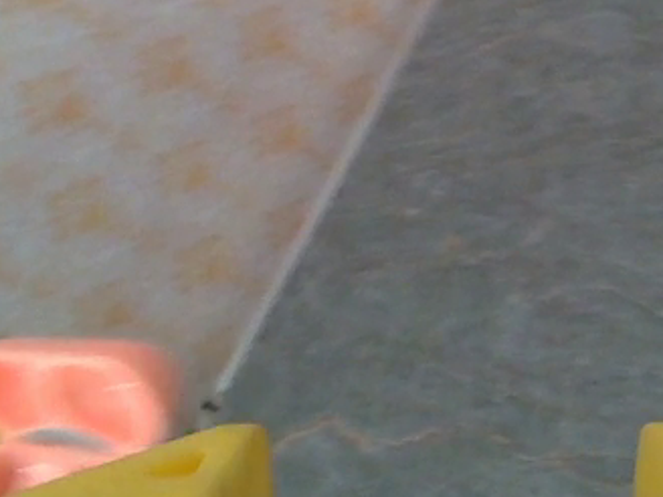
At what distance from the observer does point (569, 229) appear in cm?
48.6

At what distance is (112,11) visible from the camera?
0.667 m

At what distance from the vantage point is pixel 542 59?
564 millimetres

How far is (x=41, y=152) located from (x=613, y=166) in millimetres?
457

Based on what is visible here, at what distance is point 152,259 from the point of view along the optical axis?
0.750 m

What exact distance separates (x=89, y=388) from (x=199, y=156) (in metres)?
0.586

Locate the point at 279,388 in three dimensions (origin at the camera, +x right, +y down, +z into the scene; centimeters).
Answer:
(-3.9, 11.0, 65.8)

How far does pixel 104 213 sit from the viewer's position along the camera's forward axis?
2.349ft

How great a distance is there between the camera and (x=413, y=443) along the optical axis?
521 millimetres

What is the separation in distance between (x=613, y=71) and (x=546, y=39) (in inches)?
3.14

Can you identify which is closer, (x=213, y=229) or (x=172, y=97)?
(x=172, y=97)

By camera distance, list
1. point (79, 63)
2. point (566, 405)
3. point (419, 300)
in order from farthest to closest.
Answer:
point (79, 63) > point (419, 300) > point (566, 405)

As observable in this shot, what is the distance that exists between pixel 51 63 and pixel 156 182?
13.4 cm

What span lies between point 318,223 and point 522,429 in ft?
1.006

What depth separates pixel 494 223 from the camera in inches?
21.23

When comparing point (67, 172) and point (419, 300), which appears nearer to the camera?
point (419, 300)

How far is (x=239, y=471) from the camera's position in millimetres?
85

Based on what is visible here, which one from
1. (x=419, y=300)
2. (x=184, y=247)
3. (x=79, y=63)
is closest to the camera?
(x=419, y=300)

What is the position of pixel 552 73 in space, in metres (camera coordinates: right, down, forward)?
(0.160, -0.126, 0.549)

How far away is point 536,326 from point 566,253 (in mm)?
49

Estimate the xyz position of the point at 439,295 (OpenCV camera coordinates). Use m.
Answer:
(0.076, 0.033, 0.554)

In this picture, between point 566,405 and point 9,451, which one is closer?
point 9,451

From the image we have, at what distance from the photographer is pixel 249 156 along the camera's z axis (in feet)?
2.504
